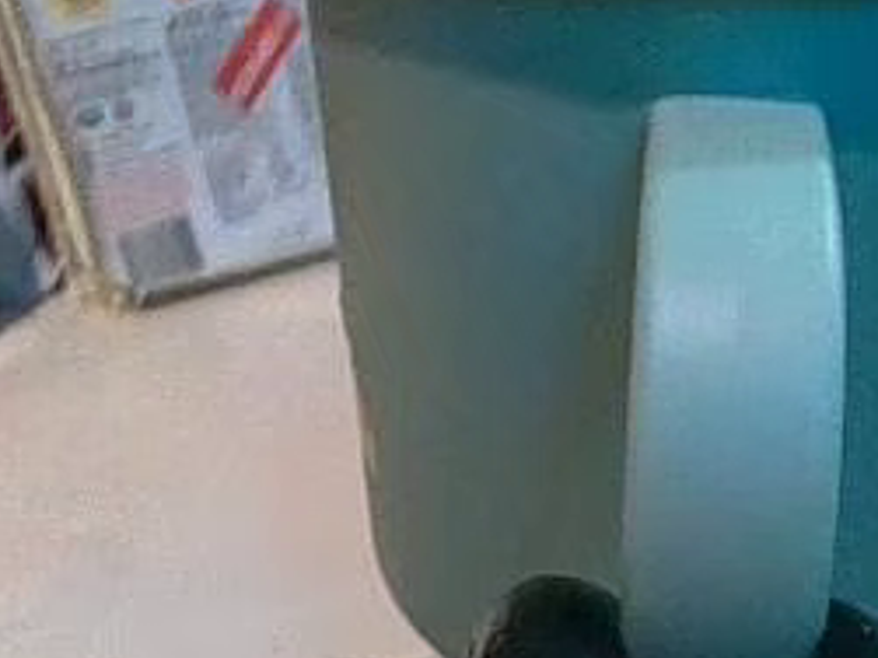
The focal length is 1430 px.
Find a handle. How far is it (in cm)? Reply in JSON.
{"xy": [739, 246], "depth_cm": 8.8}
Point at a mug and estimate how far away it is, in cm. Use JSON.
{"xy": [739, 54], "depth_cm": 9.9}
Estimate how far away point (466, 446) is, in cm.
13.1
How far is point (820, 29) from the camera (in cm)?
9.8
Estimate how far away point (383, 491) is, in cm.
15.1
